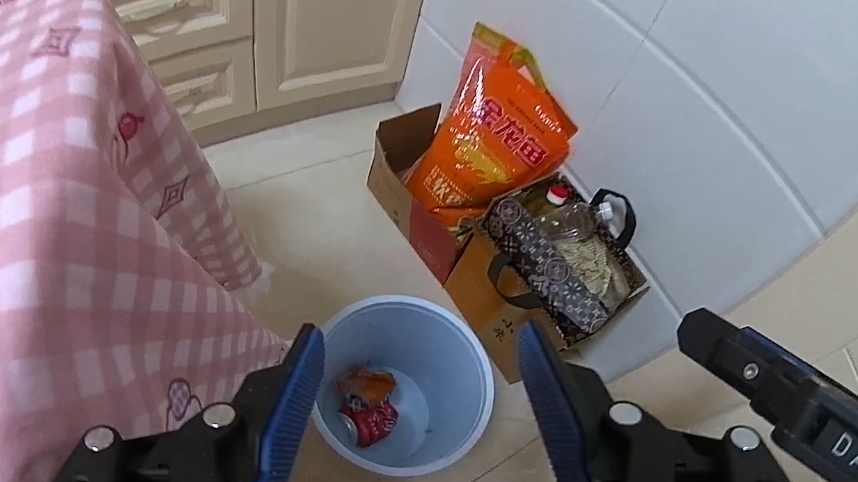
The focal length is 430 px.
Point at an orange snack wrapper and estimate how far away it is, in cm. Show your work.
Location: (505, 133)
Opposite edges: (466, 215), (534, 61)
Apparent size = √((534 - 466)² + (215 - 61)²) = 168 px
Real size ≈ 32.8 cm
Depth = focal length · real size / apparent size = 430 · 32.8 / 168 = 84.0 cm
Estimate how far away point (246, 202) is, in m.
0.932
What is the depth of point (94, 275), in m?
0.095
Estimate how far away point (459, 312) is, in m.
0.889
